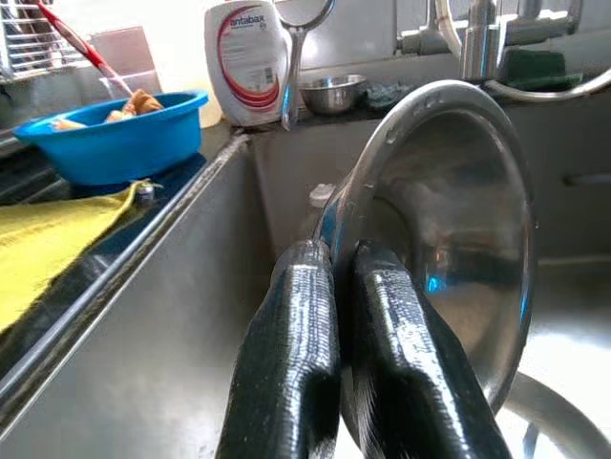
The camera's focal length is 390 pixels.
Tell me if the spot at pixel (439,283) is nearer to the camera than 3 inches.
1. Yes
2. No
2. No
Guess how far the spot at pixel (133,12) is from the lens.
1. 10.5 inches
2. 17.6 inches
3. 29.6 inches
2. 17.6 inches
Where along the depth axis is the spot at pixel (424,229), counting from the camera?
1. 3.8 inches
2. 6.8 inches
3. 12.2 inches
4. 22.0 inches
2. 6.8 inches
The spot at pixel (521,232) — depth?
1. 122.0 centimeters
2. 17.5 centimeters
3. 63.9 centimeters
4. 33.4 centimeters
2. 17.5 centimeters
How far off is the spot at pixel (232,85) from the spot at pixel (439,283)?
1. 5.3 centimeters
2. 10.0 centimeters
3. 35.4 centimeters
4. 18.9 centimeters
3. 35.4 centimeters
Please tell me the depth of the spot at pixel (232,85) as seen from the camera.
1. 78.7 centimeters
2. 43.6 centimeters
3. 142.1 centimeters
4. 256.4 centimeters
2. 43.6 centimeters
